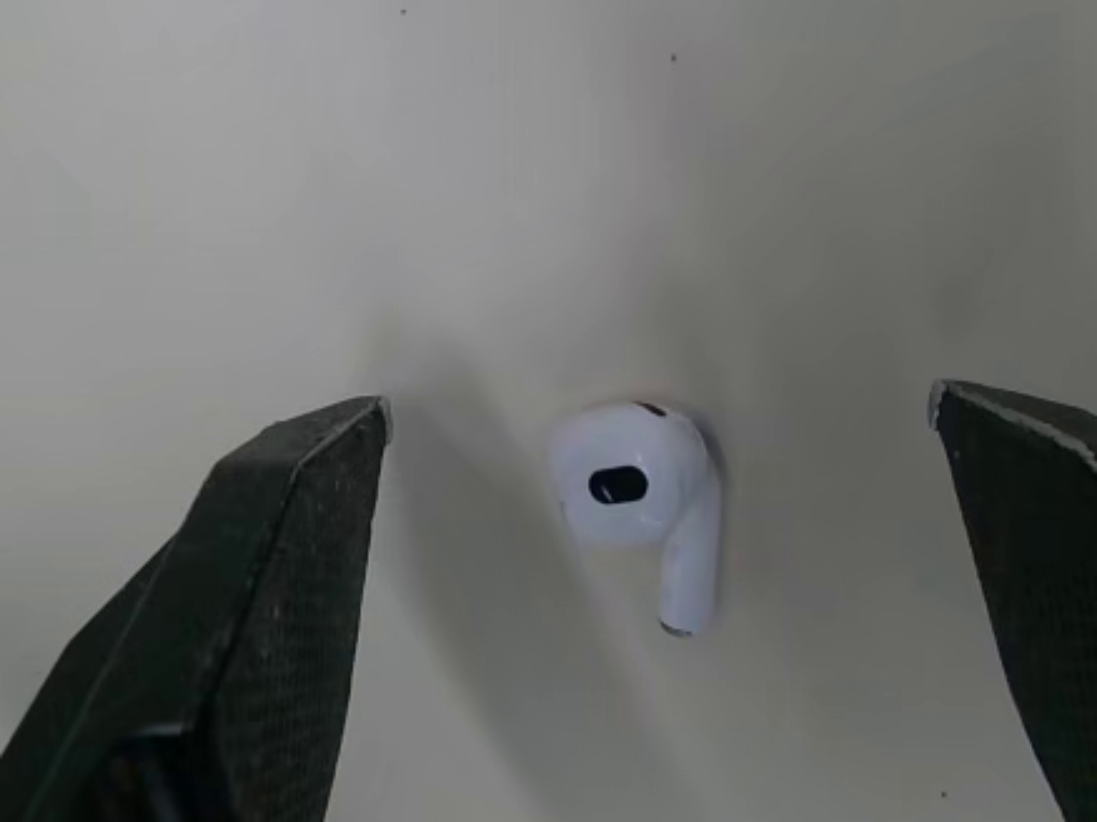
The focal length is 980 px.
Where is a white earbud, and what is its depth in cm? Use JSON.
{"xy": [634, 469], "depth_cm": 10.5}
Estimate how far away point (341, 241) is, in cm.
10.1
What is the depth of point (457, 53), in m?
0.094
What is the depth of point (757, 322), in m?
0.103
